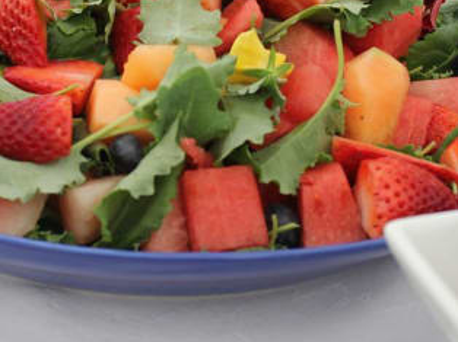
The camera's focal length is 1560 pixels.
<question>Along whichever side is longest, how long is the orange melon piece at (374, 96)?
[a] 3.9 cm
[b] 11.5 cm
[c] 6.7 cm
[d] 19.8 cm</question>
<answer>[a]</answer>
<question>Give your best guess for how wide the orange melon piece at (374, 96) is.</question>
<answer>2.5 cm.</answer>
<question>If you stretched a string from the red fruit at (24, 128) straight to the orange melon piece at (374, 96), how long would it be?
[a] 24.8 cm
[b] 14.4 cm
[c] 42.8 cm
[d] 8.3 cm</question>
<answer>[b]</answer>
